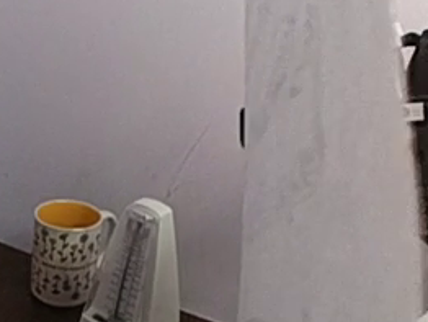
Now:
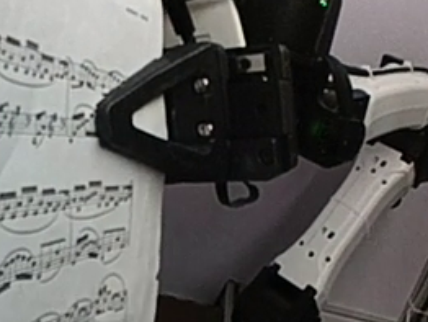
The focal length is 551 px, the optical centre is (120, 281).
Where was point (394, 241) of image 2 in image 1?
out of view
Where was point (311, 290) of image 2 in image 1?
out of view
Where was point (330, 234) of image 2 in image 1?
out of view
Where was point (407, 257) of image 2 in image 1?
out of view
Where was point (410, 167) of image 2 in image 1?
out of view
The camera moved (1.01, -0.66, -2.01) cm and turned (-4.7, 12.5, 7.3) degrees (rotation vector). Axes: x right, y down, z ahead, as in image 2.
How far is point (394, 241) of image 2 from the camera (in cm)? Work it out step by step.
Match in image 1: out of view, so can't triangulate
Depth ≈ 71.8 cm
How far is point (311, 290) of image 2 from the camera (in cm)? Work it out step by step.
Match in image 1: out of view, so can't triangulate
Depth ≈ 51.9 cm
